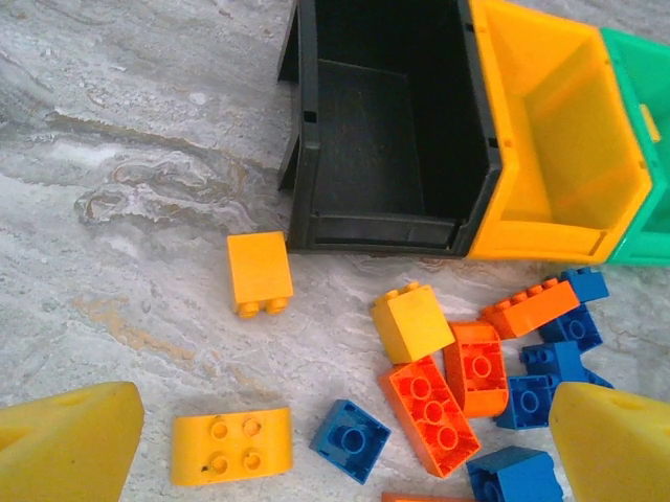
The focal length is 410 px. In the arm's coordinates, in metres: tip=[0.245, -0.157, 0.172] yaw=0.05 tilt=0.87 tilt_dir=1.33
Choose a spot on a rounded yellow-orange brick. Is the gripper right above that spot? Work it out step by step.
Rounded yellow-orange brick: pixel (230, 447)
Where the gripper would land: (261, 409)
Offset right in the image: about -0.015 m
Offset up in the image: about -0.018 m
Image right, in the arm's axes = (cos(yaw), sin(yaw)) = (cos(0.05), sin(0.05)) = (0.999, 0.050)
Image up, in the arm's axes = (-sin(yaw), cos(yaw)) = (-0.050, 0.999)
Move = offset right * image right + offset up * image up = -0.015 * (0.999, 0.050) + (-0.018) * (-0.050, 0.999) = (-0.014, -0.019) m
Goal = tip + move = (0.245, -0.157) + (-0.014, -0.019) = (0.231, -0.176) m
Distance to move = sqrt((-0.014)^2 + (-0.019)^2) = 0.024 m
Lined up (within 0.02 m)? 0.024 >= 0.02, so no
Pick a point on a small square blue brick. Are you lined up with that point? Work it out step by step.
Small square blue brick: pixel (351, 439)
Where the gripper would land: (261, 409)
Offset right in the image: about 0.050 m
Offset up in the image: about -0.016 m
Image right, in the arm's axes = (cos(yaw), sin(yaw)) = (cos(0.05), sin(0.05)) = (0.999, 0.050)
Image up, in the arm's axes = (-sin(yaw), cos(yaw)) = (-0.050, 0.999)
Move = offset right * image right + offset up * image up = 0.050 * (0.999, 0.050) + (-0.016) * (-0.050, 0.999) = (0.051, -0.013) m
Goal = tip + move = (0.245, -0.157) + (0.051, -0.013) = (0.296, -0.170) m
Distance to move = sqrt(0.051^2 + (-0.013)^2) = 0.053 m
Lined up (within 0.02 m)? 0.053 >= 0.02, so no
